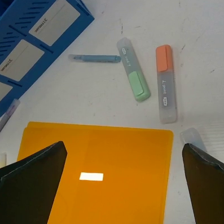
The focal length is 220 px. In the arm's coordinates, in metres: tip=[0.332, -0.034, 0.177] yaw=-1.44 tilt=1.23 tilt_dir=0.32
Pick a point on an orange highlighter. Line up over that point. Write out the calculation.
Orange highlighter: at (165, 83)
Spot straight below the gripper: (186, 168)
Error right in the image ≈ -0.019 m
Error up in the image ≈ 0.119 m
Image right, in the arm's axes = (cos(yaw), sin(yaw)) = (cos(-1.44), sin(-1.44)) = (0.130, -0.991)
Image up, in the arm's axes = (-sin(yaw), cos(yaw)) = (0.991, 0.130)
Move = error right × image right + error up × image up = -0.019 × (0.130, -0.991) + 0.119 × (0.991, 0.130) = (0.115, 0.034) m
Goal = tip + move = (0.332, -0.034) + (0.115, 0.034) = (0.447, 0.000) m
Distance to move = √(0.115² + 0.034²) = 0.120 m
Already lined up (within 0.02 m)? 0.120 ≥ 0.02, so no
